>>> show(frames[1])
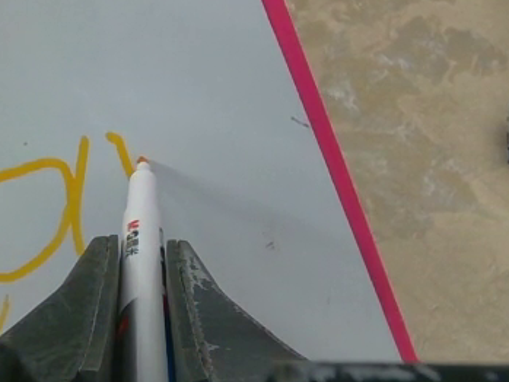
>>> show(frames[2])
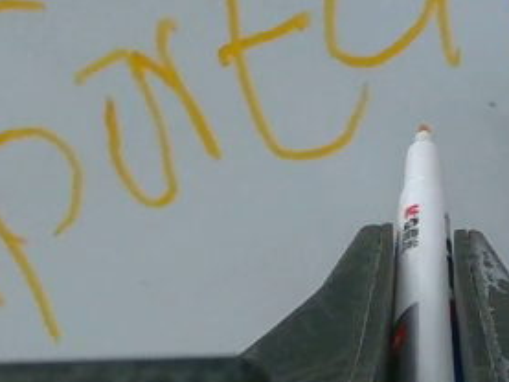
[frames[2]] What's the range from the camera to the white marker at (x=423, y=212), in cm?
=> It's about 14.1 cm away.
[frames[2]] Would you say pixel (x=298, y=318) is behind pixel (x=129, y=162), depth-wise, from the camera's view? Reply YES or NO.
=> NO
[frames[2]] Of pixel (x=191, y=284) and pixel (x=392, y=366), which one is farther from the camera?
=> It would be pixel (x=191, y=284).
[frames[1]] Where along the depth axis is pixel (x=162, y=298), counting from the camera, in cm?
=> Depth: 12.0 cm.
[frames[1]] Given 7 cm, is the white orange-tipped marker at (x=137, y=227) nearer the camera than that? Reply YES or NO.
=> NO
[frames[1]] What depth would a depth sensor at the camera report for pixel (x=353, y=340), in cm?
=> Estimated at 23.9 cm.
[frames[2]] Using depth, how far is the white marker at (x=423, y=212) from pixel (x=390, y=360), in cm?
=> Looks like 4.1 cm.
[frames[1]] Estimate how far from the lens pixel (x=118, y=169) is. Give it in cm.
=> Pixel (x=118, y=169) sits about 18.1 cm away.
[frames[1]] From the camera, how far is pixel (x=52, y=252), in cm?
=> It's 18.5 cm away.
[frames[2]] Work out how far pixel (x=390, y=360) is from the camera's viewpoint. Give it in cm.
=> That's 10.5 cm.
